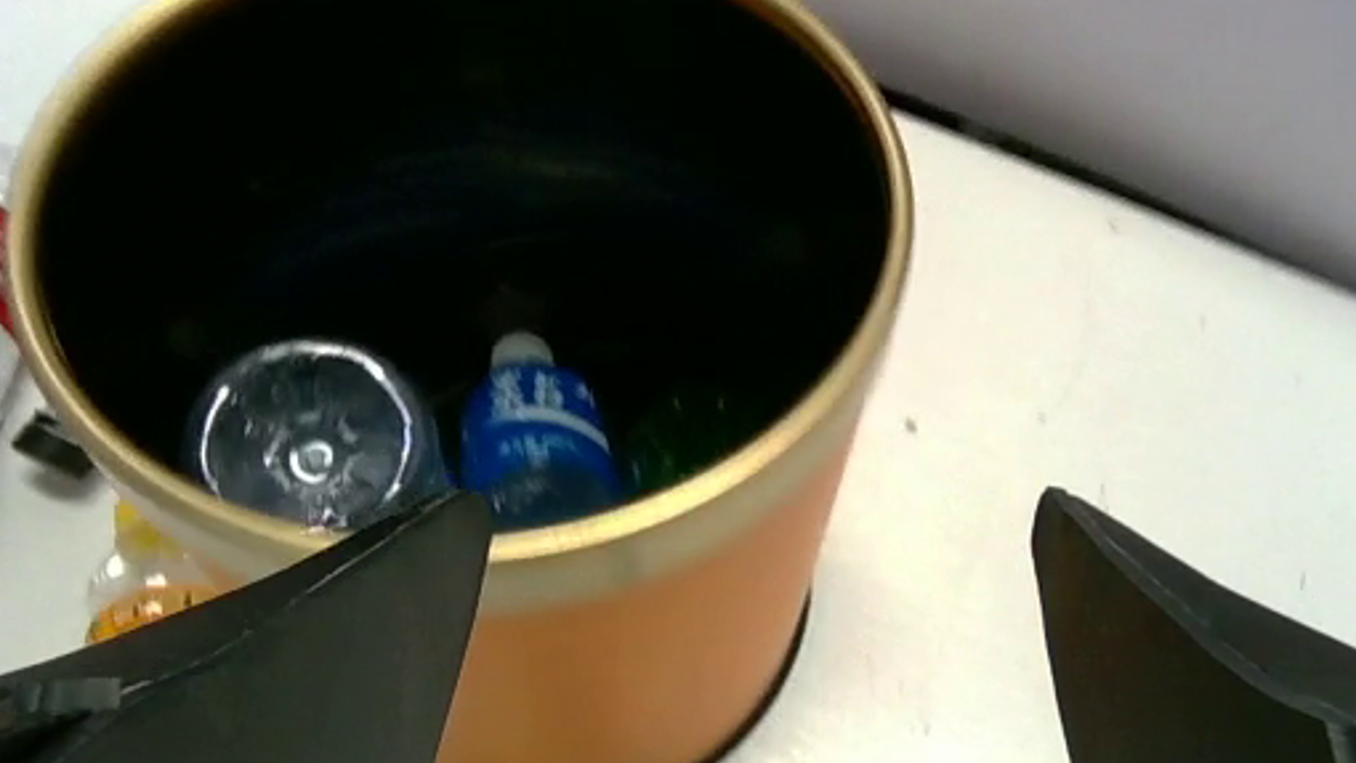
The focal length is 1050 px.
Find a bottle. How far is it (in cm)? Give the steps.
Location: (538, 453)
Endpoints: (465, 445), (599, 412)
Size in pixels = √((599 − 465)² + (445 − 412)²) = 138 px
Actual size ≈ 5.6 cm
Distance = focal length × actual size / size in pixels = 1050 × 5.6 / 138 = 42.6 cm
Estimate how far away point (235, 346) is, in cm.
35.5
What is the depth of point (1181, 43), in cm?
58.4
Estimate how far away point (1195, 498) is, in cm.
55.0
